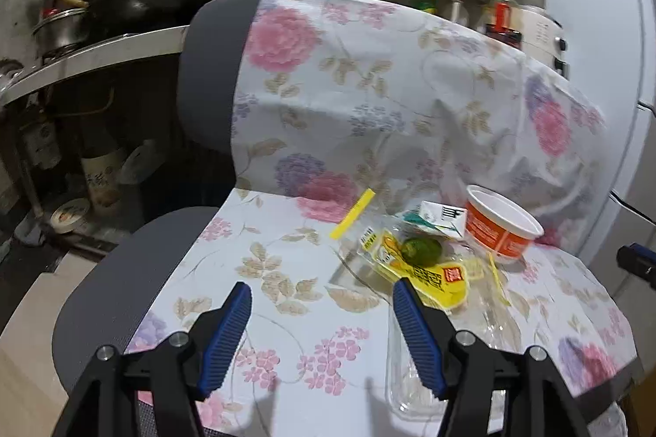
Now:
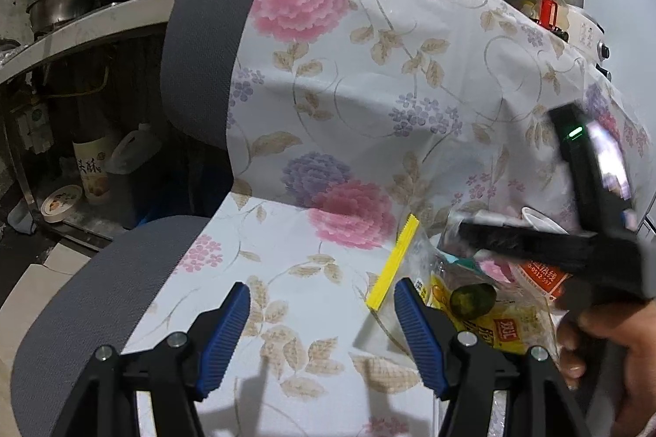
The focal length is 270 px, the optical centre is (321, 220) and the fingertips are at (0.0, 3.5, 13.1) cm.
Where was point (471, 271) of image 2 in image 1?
[414, 226]
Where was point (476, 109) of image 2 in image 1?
[415, 110]
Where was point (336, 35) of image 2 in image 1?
[308, 65]
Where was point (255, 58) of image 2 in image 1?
[251, 85]
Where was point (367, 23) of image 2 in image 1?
[330, 54]
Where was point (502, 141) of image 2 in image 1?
[441, 132]
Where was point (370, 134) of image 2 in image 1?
[335, 136]
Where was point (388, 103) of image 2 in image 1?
[348, 113]
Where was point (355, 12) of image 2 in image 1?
[321, 46]
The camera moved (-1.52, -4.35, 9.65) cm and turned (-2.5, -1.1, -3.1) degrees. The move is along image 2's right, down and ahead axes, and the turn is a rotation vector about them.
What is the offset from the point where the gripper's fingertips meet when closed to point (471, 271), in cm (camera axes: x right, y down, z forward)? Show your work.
Same point in image 1: (414, 226)
Lens distortion: too large to triangulate
Depth by eye: about 20.4 cm
Right of the camera: about 12.9 cm
Down from the camera: about 4.4 cm
From the fingertips = (right, down, depth) - fingertips = (12.9, 4.4, 20.4) - (0.0, 3.5, 13.1) = (12.9, 0.9, 7.3) cm
If I closed now, would that point be between the fingertips? no
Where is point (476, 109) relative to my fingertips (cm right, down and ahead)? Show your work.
Same point in image 1: (415, 110)
Lens distortion: too large to triangulate
Depth by eye: about 22.9 cm
Right of the camera: about 16.1 cm
Down from the camera: about -11.5 cm
From the fingertips = (right, down, depth) - fingertips = (16.1, -11.5, 22.9) - (0.0, 3.5, 13.1) = (16.1, -15.0, 9.8) cm
If I closed now, would that point be between the fingertips? no
